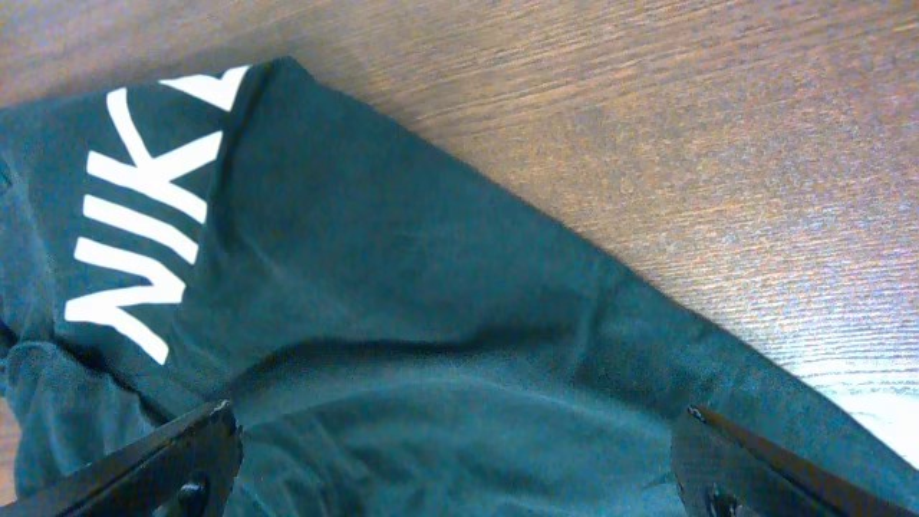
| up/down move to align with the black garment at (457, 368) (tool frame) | 9.6 centimetres down |
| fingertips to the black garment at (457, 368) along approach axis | 14.2 centimetres |
